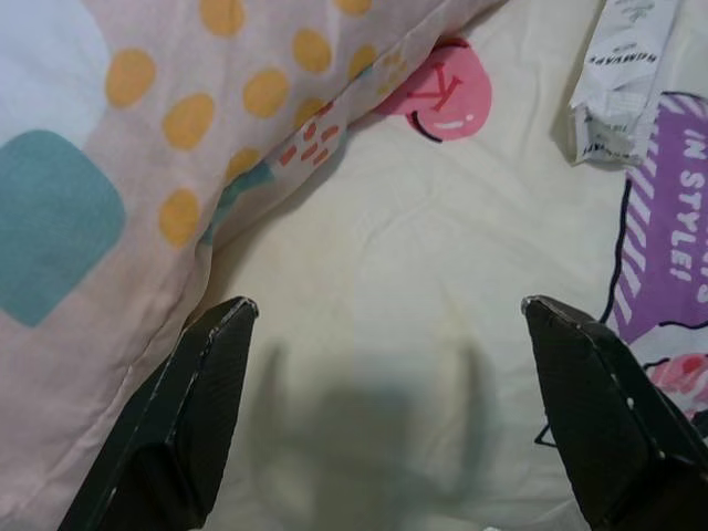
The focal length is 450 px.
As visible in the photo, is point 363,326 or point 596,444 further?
point 363,326

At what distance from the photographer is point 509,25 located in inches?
9.41

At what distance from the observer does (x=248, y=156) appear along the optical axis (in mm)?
145

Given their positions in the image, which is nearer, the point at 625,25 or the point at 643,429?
the point at 643,429

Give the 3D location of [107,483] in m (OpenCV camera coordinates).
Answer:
(-0.034, 0.029, 0.062)

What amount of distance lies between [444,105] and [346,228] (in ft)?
0.262

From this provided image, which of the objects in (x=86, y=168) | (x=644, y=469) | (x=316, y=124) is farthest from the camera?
(x=316, y=124)

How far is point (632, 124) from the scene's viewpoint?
0.608ft

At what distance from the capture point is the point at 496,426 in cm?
19.5

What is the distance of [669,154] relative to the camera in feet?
0.673

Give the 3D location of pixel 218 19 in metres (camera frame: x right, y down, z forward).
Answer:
(-0.042, -0.076, 0.136)

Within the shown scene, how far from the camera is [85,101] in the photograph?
0.126m

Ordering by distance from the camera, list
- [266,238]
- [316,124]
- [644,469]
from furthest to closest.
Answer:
[266,238] → [316,124] → [644,469]

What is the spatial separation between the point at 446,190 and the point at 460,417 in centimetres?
9.7

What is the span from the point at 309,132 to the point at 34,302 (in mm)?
103

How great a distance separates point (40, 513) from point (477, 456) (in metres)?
0.167

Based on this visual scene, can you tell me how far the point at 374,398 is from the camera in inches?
7.27

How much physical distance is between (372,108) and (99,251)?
0.438ft

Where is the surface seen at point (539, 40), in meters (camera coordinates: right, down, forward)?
(0.094, -0.121, 0.234)

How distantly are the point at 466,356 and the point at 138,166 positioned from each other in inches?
5.40

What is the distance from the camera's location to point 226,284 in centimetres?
18.7

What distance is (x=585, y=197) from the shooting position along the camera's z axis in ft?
0.653

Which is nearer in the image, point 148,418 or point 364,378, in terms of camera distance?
point 148,418
